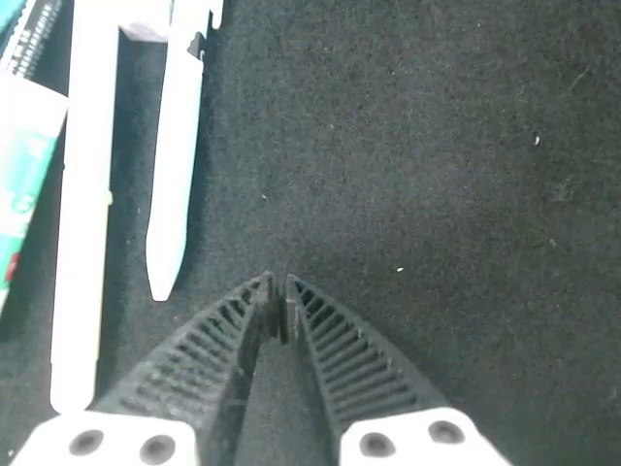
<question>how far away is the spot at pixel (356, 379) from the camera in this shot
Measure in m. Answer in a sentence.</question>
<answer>Relative to the camera, the spot at pixel (356, 379) sits at a depth of 0.091 m.</answer>
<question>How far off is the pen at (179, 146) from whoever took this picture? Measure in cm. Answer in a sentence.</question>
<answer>The z-distance from the camera to the pen at (179, 146) is 13.2 cm.</answer>
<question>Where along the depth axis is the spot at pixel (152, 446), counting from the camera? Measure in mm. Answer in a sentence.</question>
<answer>The distance from the camera to the spot at pixel (152, 446) is 73 mm.</answer>
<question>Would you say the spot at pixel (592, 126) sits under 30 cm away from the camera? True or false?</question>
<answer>True.</answer>
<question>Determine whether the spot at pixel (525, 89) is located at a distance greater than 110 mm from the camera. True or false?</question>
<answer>True.</answer>
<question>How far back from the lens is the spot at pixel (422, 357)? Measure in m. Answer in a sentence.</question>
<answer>The camera is separated from the spot at pixel (422, 357) by 0.137 m.</answer>
